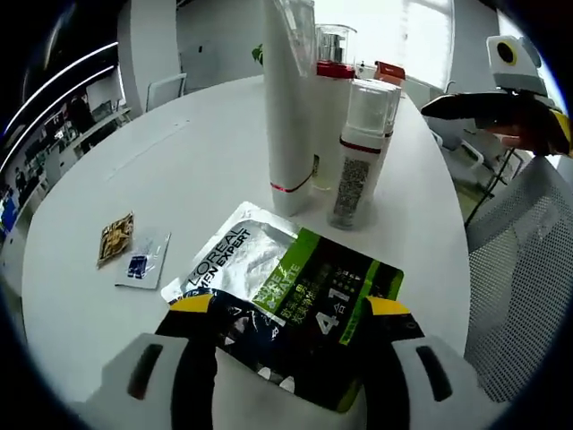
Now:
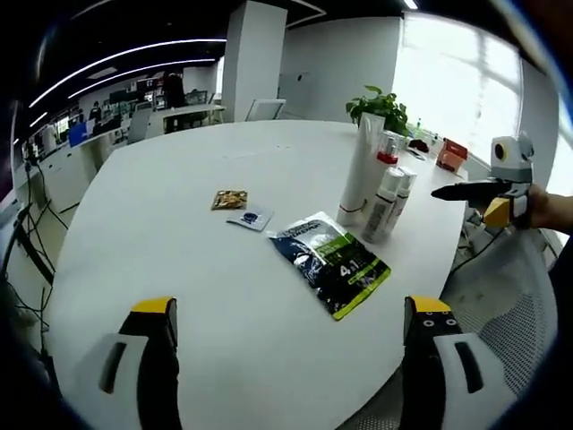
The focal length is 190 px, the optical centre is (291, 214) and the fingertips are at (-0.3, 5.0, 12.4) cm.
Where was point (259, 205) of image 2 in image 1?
[148, 230]
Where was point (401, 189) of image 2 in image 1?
[387, 120]
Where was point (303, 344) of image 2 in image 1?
out of view
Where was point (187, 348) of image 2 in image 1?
out of view
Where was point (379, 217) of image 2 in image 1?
[358, 185]
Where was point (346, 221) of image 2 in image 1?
[293, 205]
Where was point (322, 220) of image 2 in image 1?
[250, 221]
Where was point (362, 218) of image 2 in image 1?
[317, 188]
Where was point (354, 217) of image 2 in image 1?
[305, 191]
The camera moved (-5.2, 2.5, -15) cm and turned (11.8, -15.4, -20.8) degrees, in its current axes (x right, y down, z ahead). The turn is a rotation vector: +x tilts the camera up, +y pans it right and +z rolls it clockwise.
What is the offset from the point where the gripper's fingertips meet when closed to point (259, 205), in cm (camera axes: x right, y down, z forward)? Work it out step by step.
Match in image 1: (148, 230)
Lens distortion: too large to triangulate
Depth by eye ≈ 34.4 cm
Right of the camera = (x − centre x) × depth ÷ focal length = (259 − 291) × 34.4 ÷ 190 = -5.8 cm
Down from the camera = (y − centre y) × depth ÷ focal length = (205 − 214) × 34.4 ÷ 190 = -1.6 cm
From the fingertips = (right, down, depth) − fingertips = (-5.8, -1.6, 34.4) − (-0.3, 5.0, 12.4) = (-5.5, -6.6, 22.0) cm
Is that point where the fingertips would close? no
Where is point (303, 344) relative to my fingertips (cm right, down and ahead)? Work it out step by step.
Match in image 1: out of view, so can't triangulate
Depth by eye ≈ 15.9 cm
Right of the camera ≈ 1.3 cm
Down from the camera ≈ 13.1 cm
From the fingertips = (right, down, depth) − fingertips = (1.3, 13.1, 15.9) − (-0.3, 5.0, 12.4) = (1.6, 8.1, 3.5) cm
Is that point where the fingertips would close? no
